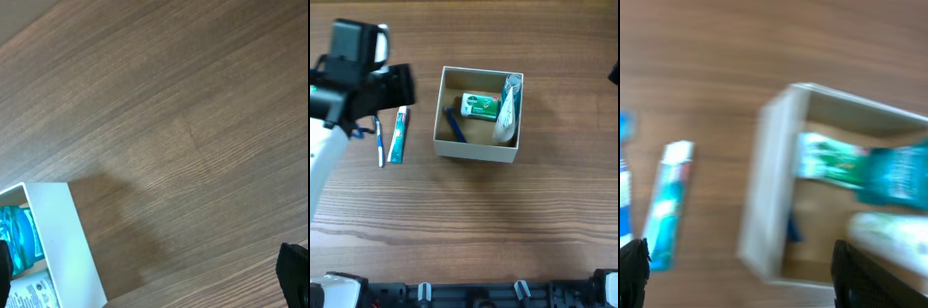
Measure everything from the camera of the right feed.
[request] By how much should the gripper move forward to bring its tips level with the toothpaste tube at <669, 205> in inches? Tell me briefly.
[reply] About 7.4in.
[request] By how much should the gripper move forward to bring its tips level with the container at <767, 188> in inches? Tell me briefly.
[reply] About 6.4in.
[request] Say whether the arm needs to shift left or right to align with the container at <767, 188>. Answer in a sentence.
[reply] I'd say right.
